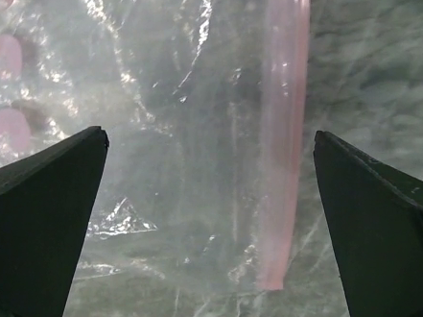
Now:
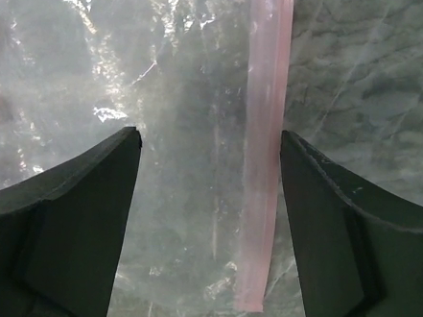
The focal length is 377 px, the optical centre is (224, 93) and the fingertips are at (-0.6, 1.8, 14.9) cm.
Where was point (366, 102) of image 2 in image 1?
[364, 91]
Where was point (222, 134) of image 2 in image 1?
[239, 130]
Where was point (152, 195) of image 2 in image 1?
[179, 189]
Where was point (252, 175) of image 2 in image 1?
[273, 166]
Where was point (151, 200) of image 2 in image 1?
[178, 194]
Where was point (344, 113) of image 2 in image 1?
[346, 103]
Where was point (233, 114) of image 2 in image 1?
[250, 111]
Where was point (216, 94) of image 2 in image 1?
[234, 93]
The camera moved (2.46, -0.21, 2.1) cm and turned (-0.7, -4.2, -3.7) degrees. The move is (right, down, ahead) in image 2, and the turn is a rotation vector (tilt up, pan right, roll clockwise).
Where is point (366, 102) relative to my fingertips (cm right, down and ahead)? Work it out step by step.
Match in image 1: (364, 91)
Lens distortion: small
Without the rotation = (364, 91) rotated by (0.7, 4.2, 3.7) degrees = (396, 96)
Shift in x = 396 - 366 = 30 px
Pixels from centre = 396 - 224 = 172 px
Depth = (focal length * move right - pixels from centre * move ahead) / shift = (377 * 2.46 - 172 * 2.1) / 30 = (927.42 - 361.2) / 30 = 566.22 / 30 = 18.9 cm
Right of the camera = (x - centre x) * depth / focal length = (366 - 224) * 18.9 / 377 = 7.1 cm
Down from the camera = (y - centre y) * depth / focal length = (102 - 93) * 18.9 / 377 = 0.5 cm
From the fingertips = (right, down, depth) - fingertips = (7.1, 0.5, 18.9) - (-0.6, 1.8, 14.9) = (7.7, -1.3, 4.0) cm
Is that point where the fingertips would close? no
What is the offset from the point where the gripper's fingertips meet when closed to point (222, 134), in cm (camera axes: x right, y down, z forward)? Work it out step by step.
Match in image 1: (239, 130)
Lens distortion: small
Without the rotation = (239, 130) rotated by (0.7, 4.2, 3.7) degrees = (264, 127)
Shift in x = 264 - 222 = 42 px
Pixels from centre = 264 - 224 = 40 px
Depth = (focal length * move right - pixels from centre * move ahead) / shift = (377 * 2.46 - 40 * 2.1) / 42 = (927.42 - 84) / 42 = 843.42 / 42 = 20.1 cm
Right of the camera = (x - centre x) * depth / focal length = (222 - 224) * 20.1 / 377 = -0.1 cm
Down from the camera = (y - centre y) * depth / focal length = (134 - 93) * 20.1 / 377 = 2.2 cm
From the fingertips = (right, down, depth) - fingertips = (-0.1, 2.2, 20.1) - (-0.6, 1.8, 14.9) = (0.5, 0.4, 5.2) cm
Is that point where the fingertips would close? no
